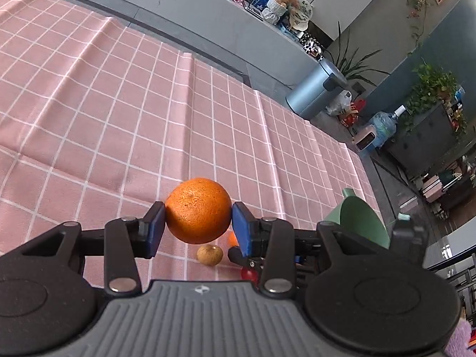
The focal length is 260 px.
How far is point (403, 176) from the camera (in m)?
2.699
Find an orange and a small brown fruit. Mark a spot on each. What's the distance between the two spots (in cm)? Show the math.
Orange: pixel (199, 206), depth ≈ 13.7 cm
Small brown fruit: pixel (209, 254), depth ≈ 24.9 cm
Difference across the image ≈ 7.7 cm
Depth difference = 24.9 - 13.7 = 11.2 cm
Straight-line distance = √(difference across the image² + depth difference²) = √(7.7² + 11.2²) = 13.6 cm
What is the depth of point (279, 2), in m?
1.543
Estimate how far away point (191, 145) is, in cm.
35.8
